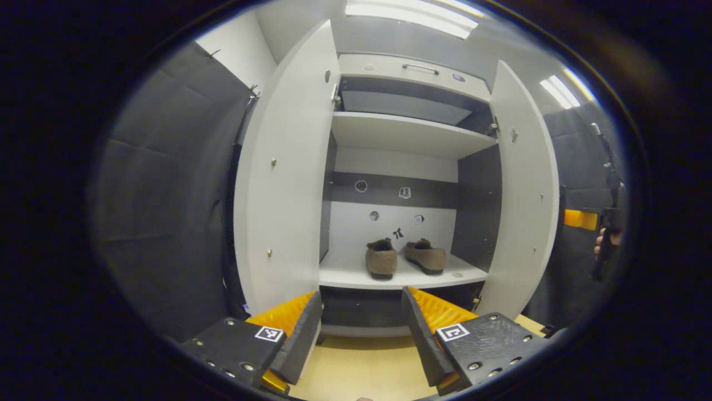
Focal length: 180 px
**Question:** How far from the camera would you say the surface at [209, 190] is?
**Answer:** about 0.756 m

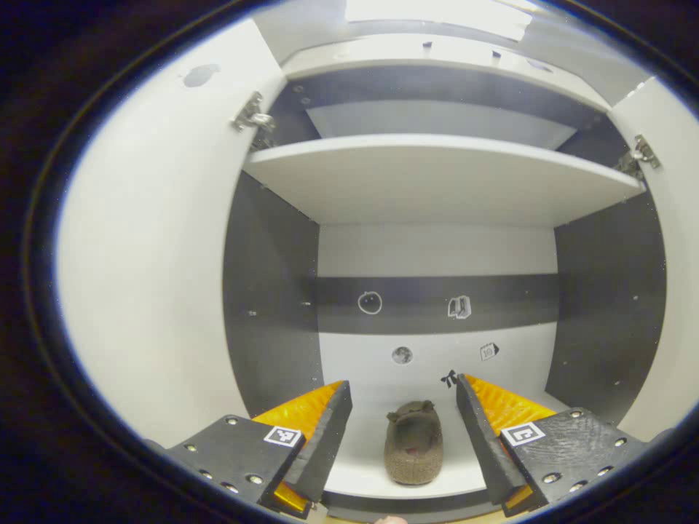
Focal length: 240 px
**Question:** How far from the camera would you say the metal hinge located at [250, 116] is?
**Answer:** about 0.158 m

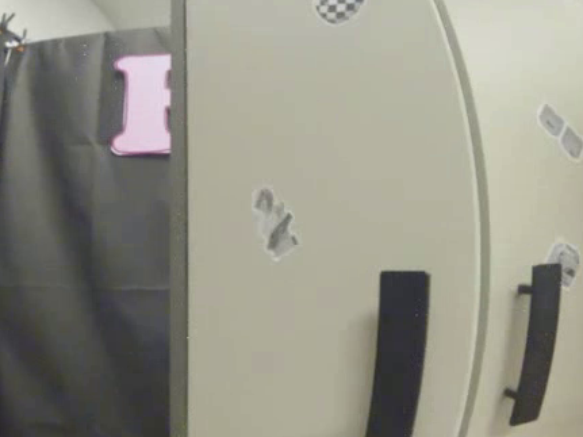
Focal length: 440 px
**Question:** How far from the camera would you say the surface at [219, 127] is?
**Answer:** about 0.431 m

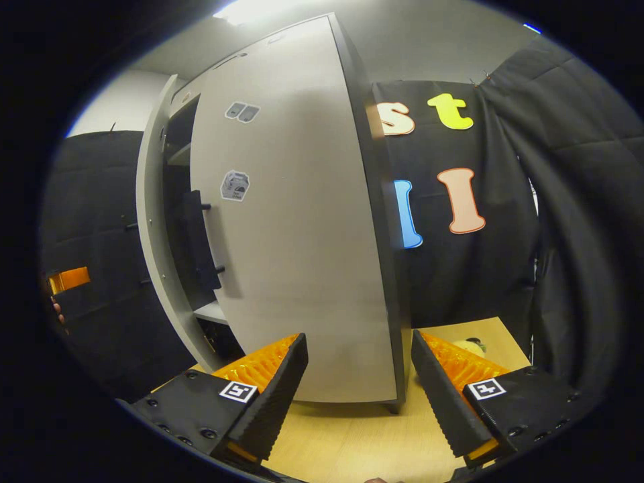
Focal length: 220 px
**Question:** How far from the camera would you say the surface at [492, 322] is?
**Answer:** about 0.587 m

